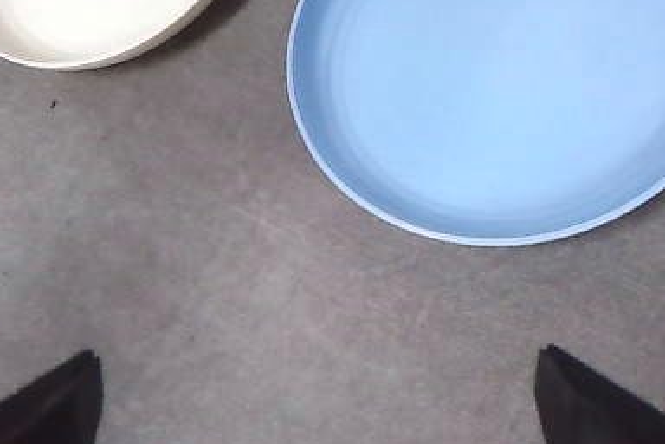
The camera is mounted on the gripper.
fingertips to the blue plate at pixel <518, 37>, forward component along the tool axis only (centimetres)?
26.6 cm.
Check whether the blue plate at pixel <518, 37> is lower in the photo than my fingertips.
No.
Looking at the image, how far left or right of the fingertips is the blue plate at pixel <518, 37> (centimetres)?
9.4 cm to the right.
